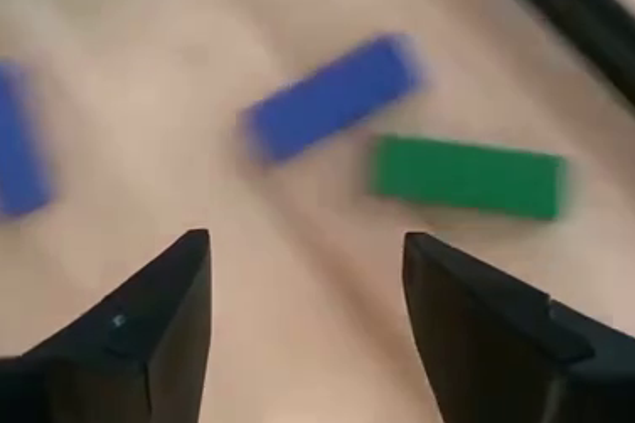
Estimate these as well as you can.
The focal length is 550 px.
If y grows downward from the top of the photo, does the green block @ column 428, row 171 have a bigger y than the blue block @ column 369, row 78? Return JSON.

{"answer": "yes"}

If objects in the photo were listed from top to bottom, which of the blue block @ column 369, row 78 or the green block @ column 428, row 171 would come earlier? Return JSON.

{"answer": "the blue block"}

